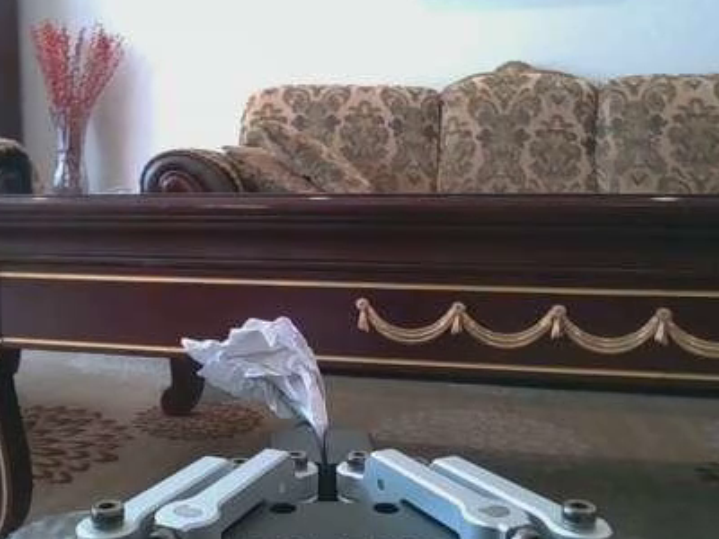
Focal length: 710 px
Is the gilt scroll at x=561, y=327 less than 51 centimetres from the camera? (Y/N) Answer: N
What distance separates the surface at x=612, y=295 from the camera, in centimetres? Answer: approx. 80.5 centimetres
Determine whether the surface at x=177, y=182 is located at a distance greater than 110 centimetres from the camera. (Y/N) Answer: Y
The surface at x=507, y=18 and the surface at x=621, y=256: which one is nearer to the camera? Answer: the surface at x=621, y=256
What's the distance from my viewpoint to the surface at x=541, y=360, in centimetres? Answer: approx. 82.7 centimetres
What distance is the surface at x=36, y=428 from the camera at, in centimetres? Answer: approx. 147.6 centimetres
